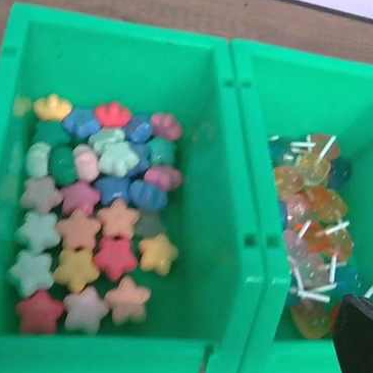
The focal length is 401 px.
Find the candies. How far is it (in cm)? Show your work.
Position in the image: (92, 236)
Opposite edges: (59, 222), (96, 241)
Apparent size = sqrt((96 - 59)^2 + (241 - 222)^2) = 42 px
Physical size: about 2.3 cm
Distance = focal length * physical size / apparent size = 401 * 2.3 / 42 = 22.0 cm
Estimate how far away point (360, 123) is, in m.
0.272
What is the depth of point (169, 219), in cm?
24.7
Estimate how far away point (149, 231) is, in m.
0.235
